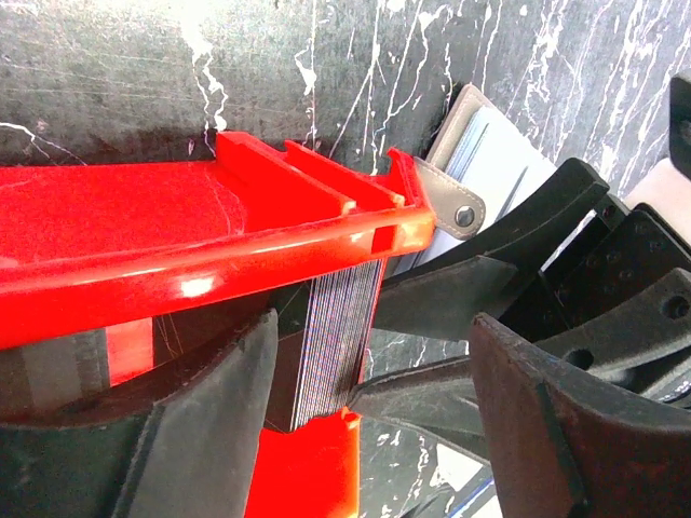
Along the optical axis, the credit cards at (334,340) is offset behind the red tray at (145,216) by 4.4 centimeters.
In this image, the depth of pixel (104,48) is roughly 12.3 centimeters.
From the viewpoint of this photo, pixel (472,338) is 14.1 centimeters away.
